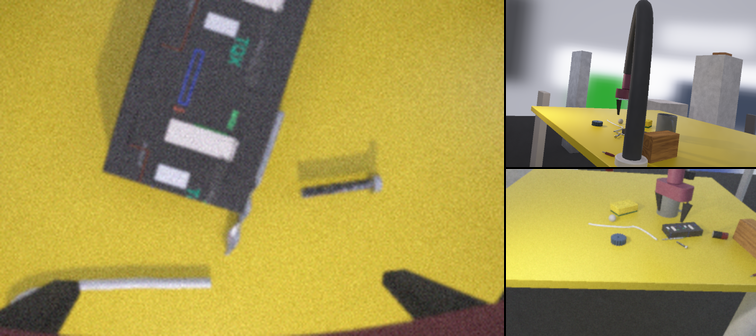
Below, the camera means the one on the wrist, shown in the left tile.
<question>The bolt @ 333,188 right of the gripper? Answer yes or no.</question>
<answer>yes</answer>
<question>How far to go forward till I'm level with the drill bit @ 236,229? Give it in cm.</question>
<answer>Around 8 centimetres forward.</answer>
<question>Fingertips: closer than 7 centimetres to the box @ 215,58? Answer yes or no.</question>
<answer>no</answer>
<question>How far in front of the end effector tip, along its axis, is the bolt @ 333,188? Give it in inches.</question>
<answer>About 3 inches along the axis.</answer>
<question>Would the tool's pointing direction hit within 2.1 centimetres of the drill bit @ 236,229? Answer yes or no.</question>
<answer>yes</answer>
